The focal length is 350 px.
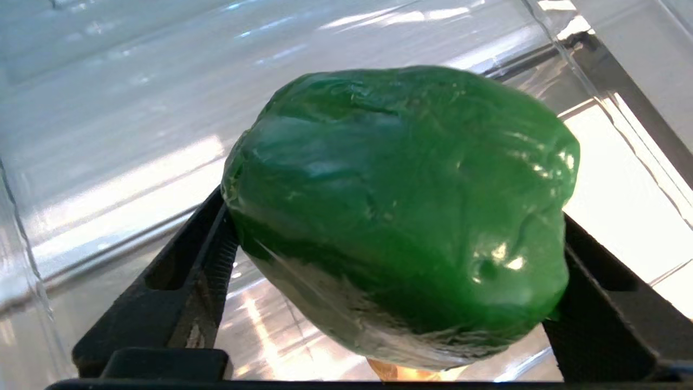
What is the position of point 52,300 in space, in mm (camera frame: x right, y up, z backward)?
(-199, -71, -233)

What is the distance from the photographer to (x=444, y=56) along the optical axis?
10.00 inches

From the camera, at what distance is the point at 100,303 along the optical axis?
23.4cm

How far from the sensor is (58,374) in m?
0.221

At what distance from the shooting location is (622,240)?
246 mm

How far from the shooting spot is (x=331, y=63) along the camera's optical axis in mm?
246

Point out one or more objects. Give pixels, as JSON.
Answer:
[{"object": "glossy dark-green bell pepper", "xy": [400, 206]}, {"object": "bun", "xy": [400, 373]}]

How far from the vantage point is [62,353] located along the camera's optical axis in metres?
0.227

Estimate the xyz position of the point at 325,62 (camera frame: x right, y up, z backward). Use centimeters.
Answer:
(-1.5, 9.4, -24.5)

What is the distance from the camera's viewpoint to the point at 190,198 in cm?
22.6

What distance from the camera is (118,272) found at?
236mm
